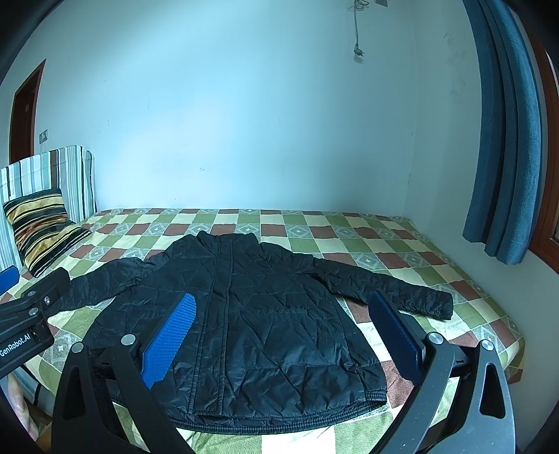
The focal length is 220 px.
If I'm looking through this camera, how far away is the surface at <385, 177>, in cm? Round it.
105 centimeters

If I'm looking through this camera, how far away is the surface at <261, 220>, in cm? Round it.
93 centimeters

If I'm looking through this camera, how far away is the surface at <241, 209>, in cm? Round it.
105 centimeters

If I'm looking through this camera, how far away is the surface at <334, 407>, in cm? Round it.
23 centimeters

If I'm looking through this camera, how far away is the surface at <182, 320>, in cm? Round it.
9 centimeters

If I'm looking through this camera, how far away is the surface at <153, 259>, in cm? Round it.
58 centimeters

